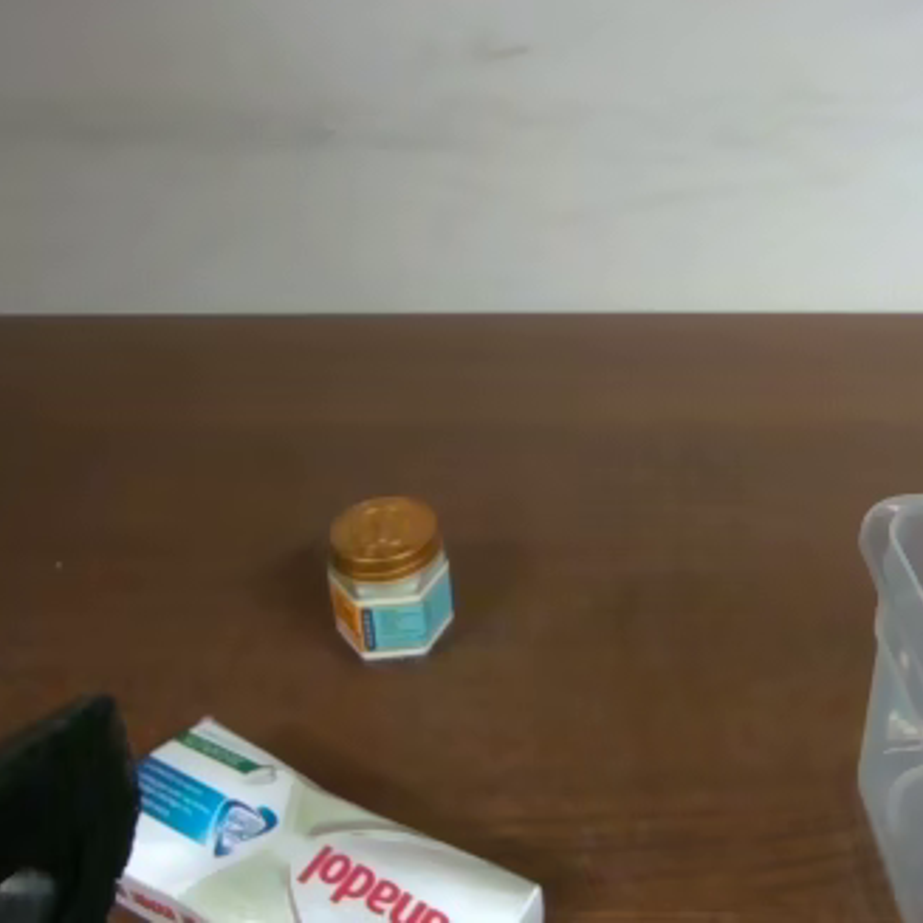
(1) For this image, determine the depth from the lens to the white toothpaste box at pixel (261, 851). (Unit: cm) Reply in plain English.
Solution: The distance between the lens and the white toothpaste box at pixel (261, 851) is 23.9 cm.
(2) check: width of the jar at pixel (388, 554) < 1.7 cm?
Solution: No
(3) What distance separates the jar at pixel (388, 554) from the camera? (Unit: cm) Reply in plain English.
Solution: Measured from the camera, the jar at pixel (388, 554) is 32.5 cm away.
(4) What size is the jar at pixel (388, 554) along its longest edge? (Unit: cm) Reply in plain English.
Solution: Measured along its longest side, the jar at pixel (388, 554) is about 5.8 cm.
